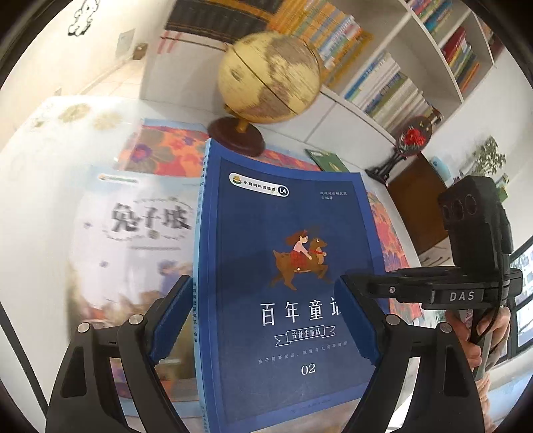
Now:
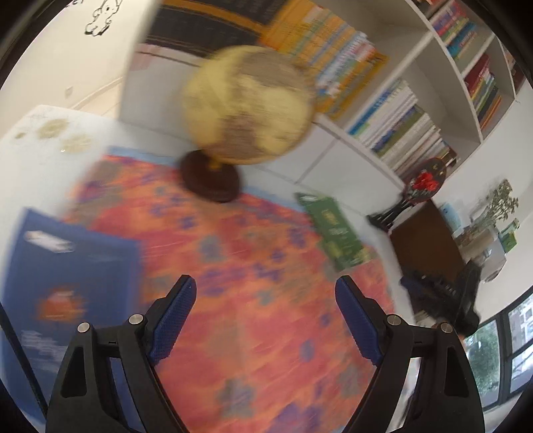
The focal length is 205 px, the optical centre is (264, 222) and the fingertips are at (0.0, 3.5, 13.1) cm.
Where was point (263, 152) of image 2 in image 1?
[290, 111]
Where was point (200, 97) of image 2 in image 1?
[240, 70]
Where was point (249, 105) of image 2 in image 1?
[281, 76]
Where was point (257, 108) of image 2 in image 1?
[287, 78]
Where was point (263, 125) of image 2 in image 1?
[292, 90]
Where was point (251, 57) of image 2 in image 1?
[277, 42]
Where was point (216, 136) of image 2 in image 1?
[258, 99]
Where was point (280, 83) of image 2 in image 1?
[299, 60]
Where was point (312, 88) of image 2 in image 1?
[317, 62]
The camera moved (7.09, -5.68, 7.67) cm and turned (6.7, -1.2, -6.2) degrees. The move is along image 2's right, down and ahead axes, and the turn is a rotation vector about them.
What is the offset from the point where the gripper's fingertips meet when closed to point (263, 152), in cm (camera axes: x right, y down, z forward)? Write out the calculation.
In image 1: (290, 111)
Lens distortion: too large to triangulate
Depth ~ 25.8 cm
Right of the camera ~ -0.1 cm
Down from the camera ~ -9.1 cm
Offset = (right, down, depth) - fingertips = (-0.1, -9.1, 25.8) - (0.0, 3.5, 13.1) = (-0.1, -12.6, 12.7) cm
Would closing now pinch that exact spot? no
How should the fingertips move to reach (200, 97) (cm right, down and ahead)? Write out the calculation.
In image 1: (240, 70)
Lens distortion: too large to triangulate
Depth ~ 20.6 cm
Right of the camera ~ -7.8 cm
Down from the camera ~ -15.1 cm
Offset = (right, down, depth) - fingertips = (-7.8, -15.1, 20.6) - (0.0, 3.5, 13.1) = (-7.8, -18.6, 7.5) cm
Would closing now pinch that exact spot? no
